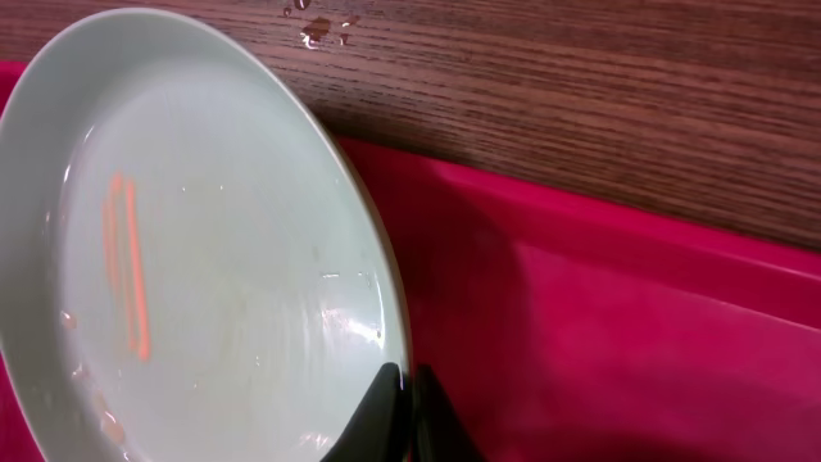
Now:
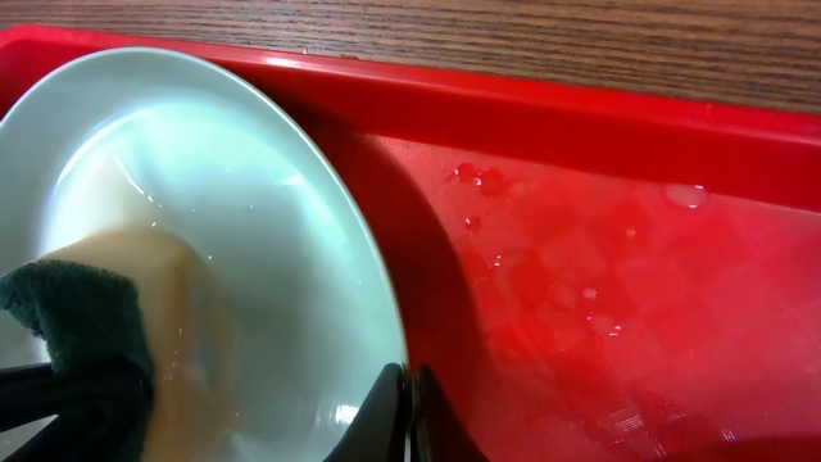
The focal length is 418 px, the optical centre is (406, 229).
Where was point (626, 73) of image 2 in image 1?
[451, 137]
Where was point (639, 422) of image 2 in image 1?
hidden
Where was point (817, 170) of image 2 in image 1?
[554, 224]
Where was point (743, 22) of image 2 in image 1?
[530, 106]
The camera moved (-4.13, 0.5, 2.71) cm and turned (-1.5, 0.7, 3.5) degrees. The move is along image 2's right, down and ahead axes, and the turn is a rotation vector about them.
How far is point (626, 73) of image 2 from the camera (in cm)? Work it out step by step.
Same point in image 1: (451, 137)
Lens distortion: small
Without the rotation = (451, 137) rotated by (1.5, -0.7, -3.5) degrees = (440, 123)
Shift in x = 440 - 626 = -186 px
Pixels from centre = 440 - 406 = 34 px
Depth = (focal length * move right - pixels from centre * move ahead) / shift = (418 * (-4.13) - 34 * 2.71) / (-186) = (-1726.34 - 92.14) / (-186) = -1818.48 / (-186) = 9.8 cm
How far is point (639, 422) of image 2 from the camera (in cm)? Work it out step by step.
Same point in image 1: hidden, so can't triangulate
Depth by eye: about 9.8 cm
